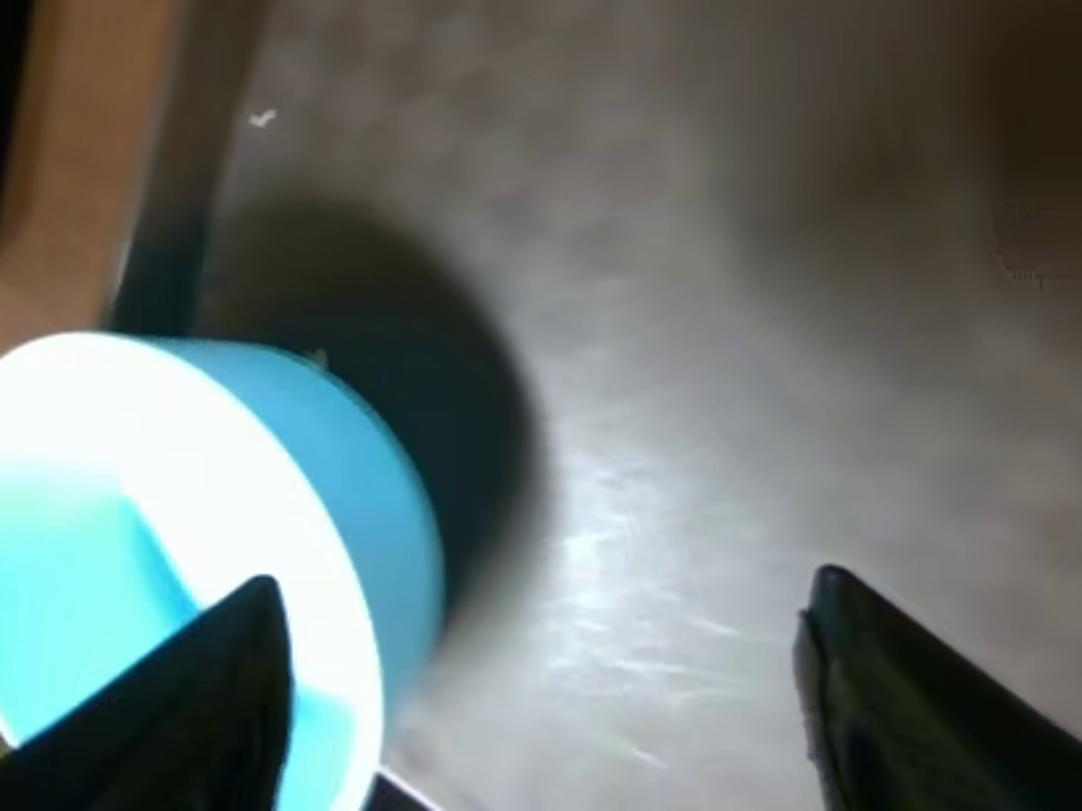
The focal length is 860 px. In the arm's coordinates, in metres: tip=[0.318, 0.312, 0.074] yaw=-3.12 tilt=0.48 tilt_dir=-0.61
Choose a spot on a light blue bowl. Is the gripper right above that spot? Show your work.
Light blue bowl: pixel (167, 467)
Going straight down, the gripper lands at: (691, 457)
Offset right in the picture ≈ -0.131 m
Offset up in the picture ≈ -0.018 m
Picture right, in the arm's axes = (cos(yaw), sin(yaw)) = (cos(-3.12), sin(-3.12)) = (-1.000, -0.022)
Picture up, in the arm's axes = (-sin(yaw), cos(yaw)) = (0.022, -1.000)
Move = offset right * picture right + offset up * picture up = -0.131 * (-1.000, -0.022) + (-0.018) * (0.022, -1.000) = (0.131, 0.021) m
Target = tip + move = (0.318, 0.312) + (0.131, 0.021) = (0.449, 0.333) m
Length of the move = sqrt(0.131^2 + 0.021^2) = 0.133 m
Lined up (within 0.02 m)? 0.133 >= 0.02, so no
